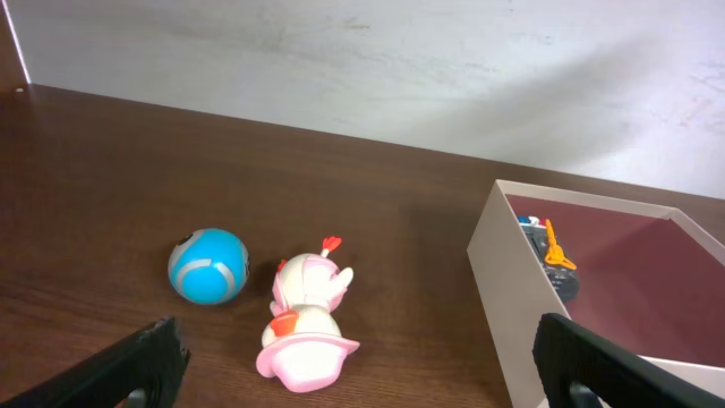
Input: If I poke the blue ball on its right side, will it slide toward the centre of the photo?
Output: No.
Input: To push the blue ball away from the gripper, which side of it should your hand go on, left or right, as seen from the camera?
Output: Right.
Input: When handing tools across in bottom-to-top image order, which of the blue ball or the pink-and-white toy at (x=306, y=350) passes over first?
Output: The pink-and-white toy.
